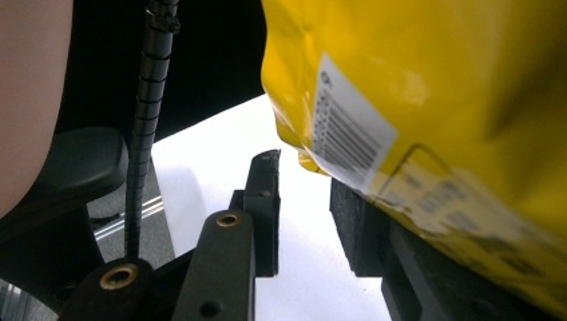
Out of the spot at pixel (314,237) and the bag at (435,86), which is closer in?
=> the bag at (435,86)
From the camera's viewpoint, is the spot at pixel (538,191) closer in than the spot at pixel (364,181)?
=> yep
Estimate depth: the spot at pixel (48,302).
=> around 287 mm
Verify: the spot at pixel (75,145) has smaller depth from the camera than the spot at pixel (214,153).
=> yep
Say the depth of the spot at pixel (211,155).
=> around 331 mm
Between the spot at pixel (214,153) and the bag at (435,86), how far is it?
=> around 309 mm
